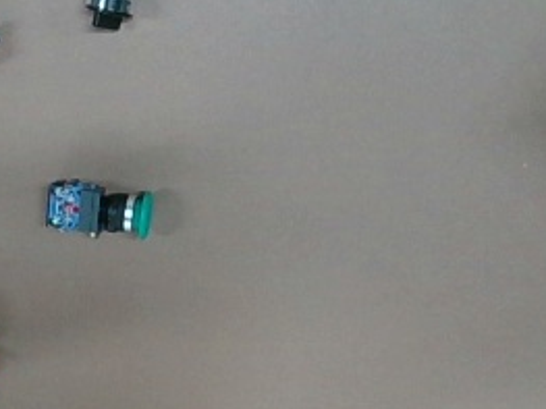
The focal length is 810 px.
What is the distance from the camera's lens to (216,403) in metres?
0.672

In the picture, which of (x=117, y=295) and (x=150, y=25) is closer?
(x=150, y=25)

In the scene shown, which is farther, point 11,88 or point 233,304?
point 233,304

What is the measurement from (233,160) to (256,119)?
0.036 m

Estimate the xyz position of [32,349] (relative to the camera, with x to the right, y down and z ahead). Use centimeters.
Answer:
(-20.1, 12.1, 64.8)

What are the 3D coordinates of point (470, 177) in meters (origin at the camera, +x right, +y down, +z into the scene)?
(0.150, -0.020, 0.645)

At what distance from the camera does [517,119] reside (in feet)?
2.093

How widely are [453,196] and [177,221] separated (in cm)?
21.6

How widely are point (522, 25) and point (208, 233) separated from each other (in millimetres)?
278

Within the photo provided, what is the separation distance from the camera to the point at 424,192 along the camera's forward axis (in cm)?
64.5

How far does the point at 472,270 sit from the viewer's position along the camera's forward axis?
66.3 cm

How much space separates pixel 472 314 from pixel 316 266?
0.135 m

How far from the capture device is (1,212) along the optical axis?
0.620m

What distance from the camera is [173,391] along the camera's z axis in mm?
667

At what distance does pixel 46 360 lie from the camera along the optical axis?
2.136ft

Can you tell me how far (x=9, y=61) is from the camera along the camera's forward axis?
23.41 inches

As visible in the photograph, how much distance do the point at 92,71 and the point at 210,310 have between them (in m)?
0.211

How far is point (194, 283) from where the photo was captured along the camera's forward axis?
2.121ft

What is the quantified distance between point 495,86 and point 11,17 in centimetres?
36.4

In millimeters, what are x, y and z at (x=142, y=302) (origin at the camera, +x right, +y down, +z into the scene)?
(-107, 80, 647)
